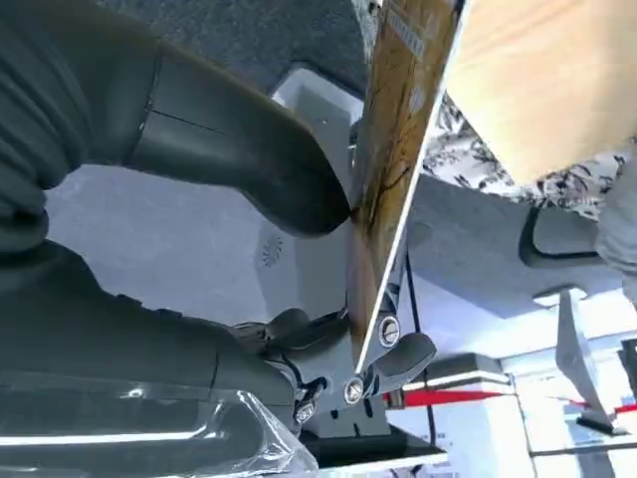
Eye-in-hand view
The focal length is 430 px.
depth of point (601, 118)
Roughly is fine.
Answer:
Close to 40 centimetres.
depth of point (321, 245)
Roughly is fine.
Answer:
Close to 108 centimetres.
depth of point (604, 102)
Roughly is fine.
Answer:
Close to 39 centimetres.
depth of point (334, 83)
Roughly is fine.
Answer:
Close to 123 centimetres.
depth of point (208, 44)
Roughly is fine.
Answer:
Close to 113 centimetres.
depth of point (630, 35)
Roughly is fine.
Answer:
Close to 32 centimetres.
